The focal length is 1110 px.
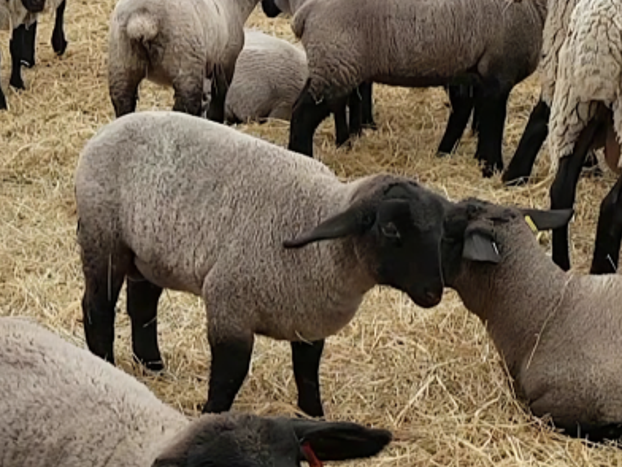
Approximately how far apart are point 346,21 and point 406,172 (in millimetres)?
1030

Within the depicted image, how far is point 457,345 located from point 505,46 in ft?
9.62

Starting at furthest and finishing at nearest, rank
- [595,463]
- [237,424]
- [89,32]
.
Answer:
[89,32] > [595,463] > [237,424]

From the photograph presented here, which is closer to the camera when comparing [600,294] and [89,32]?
[600,294]

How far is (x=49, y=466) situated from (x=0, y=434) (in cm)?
17

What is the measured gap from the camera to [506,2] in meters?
7.02

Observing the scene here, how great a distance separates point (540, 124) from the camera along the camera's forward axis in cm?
693

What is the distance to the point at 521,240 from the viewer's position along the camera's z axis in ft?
13.8

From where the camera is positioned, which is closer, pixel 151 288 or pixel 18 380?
pixel 18 380

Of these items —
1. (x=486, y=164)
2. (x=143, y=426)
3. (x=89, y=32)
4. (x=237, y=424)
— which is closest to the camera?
(x=237, y=424)

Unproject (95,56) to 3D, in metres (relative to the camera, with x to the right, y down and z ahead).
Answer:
(-1.98, -1.62, 10.35)

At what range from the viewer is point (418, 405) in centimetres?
421

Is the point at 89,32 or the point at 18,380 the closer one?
the point at 18,380

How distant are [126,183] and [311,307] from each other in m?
0.90

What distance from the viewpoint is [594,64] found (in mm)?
5194

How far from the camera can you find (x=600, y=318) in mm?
4107

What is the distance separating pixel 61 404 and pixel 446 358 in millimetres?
2069

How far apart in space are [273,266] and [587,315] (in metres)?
1.21

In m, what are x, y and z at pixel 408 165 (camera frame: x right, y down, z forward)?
(0.65, -0.44, 7.35)

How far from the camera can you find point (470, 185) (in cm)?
692

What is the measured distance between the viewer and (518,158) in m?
6.97

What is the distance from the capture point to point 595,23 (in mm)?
5168

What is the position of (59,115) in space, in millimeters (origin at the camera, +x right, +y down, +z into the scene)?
(-1899, -888, 8485)
